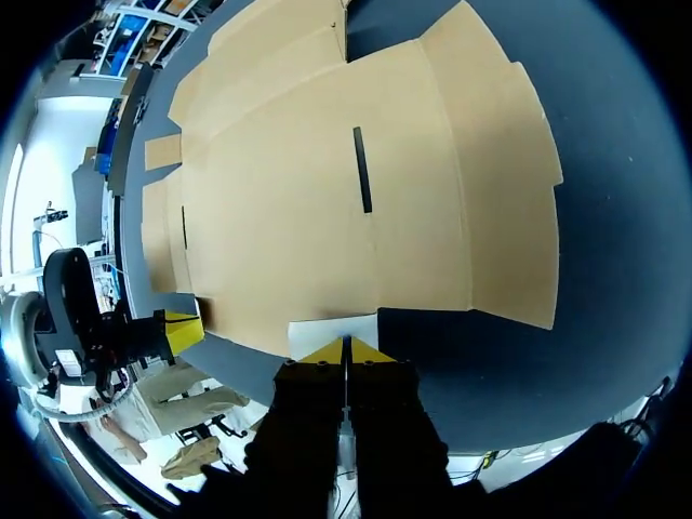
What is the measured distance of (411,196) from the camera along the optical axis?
0.311 feet

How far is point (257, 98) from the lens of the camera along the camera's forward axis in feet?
0.427

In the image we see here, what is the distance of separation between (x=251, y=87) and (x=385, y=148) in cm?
13.5

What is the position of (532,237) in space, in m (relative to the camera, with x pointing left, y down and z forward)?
(-0.078, -0.010, 0.073)

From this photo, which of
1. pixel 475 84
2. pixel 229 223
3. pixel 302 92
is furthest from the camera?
pixel 229 223

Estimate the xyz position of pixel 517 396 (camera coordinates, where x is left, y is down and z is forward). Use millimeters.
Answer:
(-88, 71, 78)

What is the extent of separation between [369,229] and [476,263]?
51mm

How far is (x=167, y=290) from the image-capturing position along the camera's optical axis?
0.233 m

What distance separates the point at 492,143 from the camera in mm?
76

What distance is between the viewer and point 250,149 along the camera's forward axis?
0.445 ft

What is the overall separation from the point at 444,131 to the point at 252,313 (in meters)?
0.160

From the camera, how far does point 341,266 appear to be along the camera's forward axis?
0.374 feet

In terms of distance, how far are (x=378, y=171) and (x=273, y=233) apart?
0.237ft

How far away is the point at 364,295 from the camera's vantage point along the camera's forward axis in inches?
4.33

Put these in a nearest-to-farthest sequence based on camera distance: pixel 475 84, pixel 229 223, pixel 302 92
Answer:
pixel 475 84 < pixel 302 92 < pixel 229 223

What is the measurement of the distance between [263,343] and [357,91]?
0.172m

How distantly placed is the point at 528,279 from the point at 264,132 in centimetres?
17.3

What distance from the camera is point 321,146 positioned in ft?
0.366

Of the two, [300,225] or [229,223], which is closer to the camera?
[300,225]

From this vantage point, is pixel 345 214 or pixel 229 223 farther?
pixel 229 223

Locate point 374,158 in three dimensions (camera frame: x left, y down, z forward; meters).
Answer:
(-0.012, -0.048, 0.100)

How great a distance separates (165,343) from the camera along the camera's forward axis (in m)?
0.134
